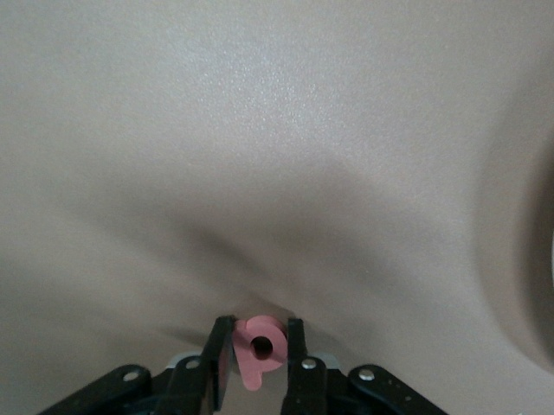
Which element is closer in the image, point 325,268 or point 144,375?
point 144,375

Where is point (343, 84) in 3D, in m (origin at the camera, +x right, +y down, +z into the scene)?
(0.027, -0.054, 0.143)

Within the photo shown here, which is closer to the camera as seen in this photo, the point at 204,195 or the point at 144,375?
the point at 144,375

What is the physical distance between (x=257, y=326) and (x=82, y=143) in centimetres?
11.2

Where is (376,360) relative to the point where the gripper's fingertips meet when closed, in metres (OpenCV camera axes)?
(0.059, 0.012, 0.001)

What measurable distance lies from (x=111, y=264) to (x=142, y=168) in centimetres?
4.8

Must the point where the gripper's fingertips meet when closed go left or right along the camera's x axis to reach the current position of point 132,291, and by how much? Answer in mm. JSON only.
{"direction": "left", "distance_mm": 58}

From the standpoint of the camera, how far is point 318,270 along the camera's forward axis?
6.16 inches

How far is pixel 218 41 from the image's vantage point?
139 millimetres

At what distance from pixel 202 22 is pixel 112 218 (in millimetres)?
93

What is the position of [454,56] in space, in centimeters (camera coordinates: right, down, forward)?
(7.5, -6.6, 14.2)

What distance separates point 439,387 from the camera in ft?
0.551

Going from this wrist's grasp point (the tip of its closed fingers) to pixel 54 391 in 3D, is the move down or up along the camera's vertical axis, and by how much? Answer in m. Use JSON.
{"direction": "down", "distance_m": 0.026}

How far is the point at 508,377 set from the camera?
0.552ft

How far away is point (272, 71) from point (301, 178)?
4.7 cm

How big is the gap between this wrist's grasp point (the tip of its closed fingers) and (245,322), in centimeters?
1.3

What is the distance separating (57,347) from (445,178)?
199 millimetres

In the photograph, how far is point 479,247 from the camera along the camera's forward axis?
0.156m

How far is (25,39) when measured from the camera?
0.451 feet

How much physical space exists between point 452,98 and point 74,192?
0.171m

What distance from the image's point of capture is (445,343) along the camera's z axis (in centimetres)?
16.4

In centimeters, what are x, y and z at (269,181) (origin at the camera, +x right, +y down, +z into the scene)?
(-0.4, -1.3, 14.9)

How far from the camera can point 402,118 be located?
5.75 inches

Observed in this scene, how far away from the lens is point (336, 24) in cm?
13.9
